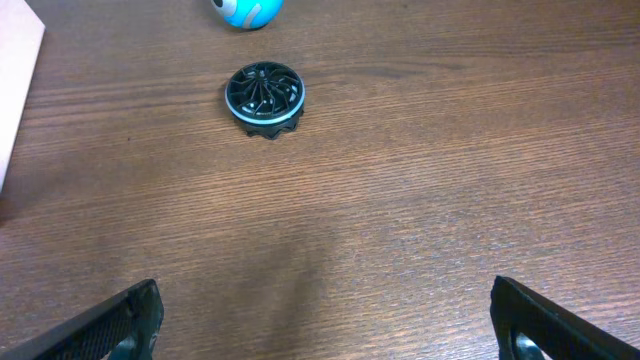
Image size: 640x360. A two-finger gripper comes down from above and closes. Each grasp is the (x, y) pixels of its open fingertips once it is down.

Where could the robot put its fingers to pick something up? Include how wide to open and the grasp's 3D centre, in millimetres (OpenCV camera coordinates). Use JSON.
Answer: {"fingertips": [[215, 114], [318, 99]], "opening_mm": 73, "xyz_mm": [-35, -51, 228]}

